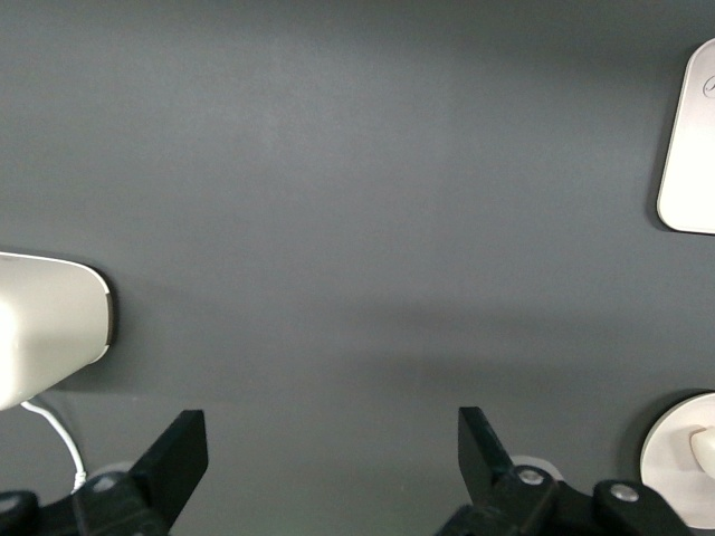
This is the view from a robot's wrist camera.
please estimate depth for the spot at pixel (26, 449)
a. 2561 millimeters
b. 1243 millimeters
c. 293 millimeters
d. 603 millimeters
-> d
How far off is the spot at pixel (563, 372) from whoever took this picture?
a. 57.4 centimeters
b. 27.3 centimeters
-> a
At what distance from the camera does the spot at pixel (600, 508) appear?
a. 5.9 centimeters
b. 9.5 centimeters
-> b
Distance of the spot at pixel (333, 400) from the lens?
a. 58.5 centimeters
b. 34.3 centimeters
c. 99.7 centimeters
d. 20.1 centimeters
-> a
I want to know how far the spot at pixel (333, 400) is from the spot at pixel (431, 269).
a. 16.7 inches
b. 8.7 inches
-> b
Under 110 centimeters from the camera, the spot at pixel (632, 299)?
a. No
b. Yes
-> b
